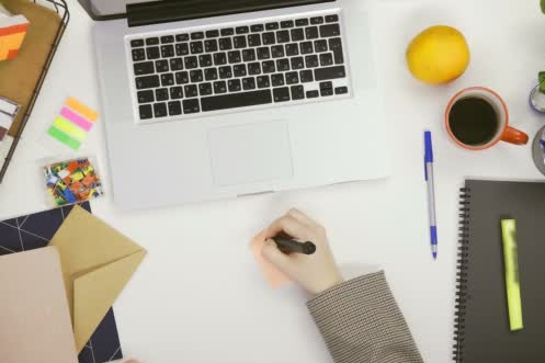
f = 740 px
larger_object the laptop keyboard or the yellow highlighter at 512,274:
The laptop keyboard.
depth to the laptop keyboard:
35 inches.
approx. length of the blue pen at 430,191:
6 inches.
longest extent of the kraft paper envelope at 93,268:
6 inches.
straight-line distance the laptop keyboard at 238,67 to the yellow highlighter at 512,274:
17 inches.
